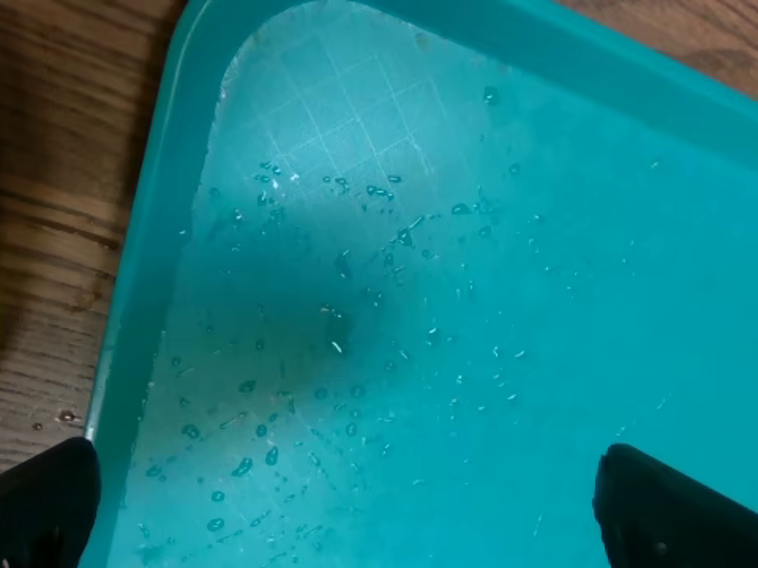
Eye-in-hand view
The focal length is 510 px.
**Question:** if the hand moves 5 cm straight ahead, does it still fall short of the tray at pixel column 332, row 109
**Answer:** Yep.

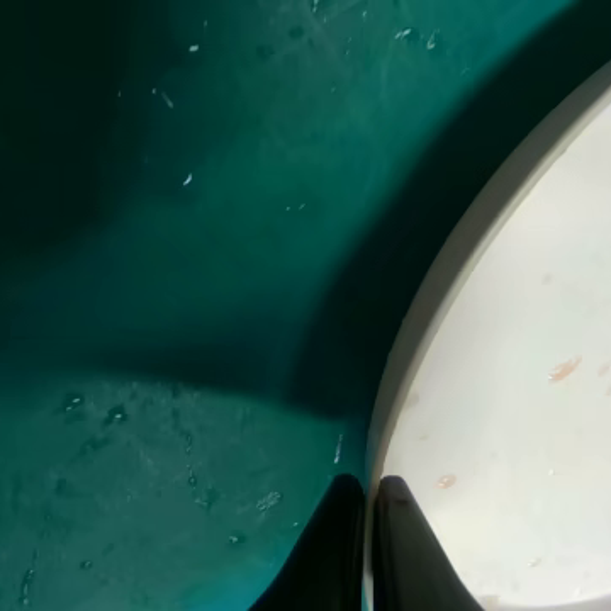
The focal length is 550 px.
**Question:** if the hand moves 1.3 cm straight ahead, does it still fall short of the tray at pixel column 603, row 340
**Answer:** Yep.

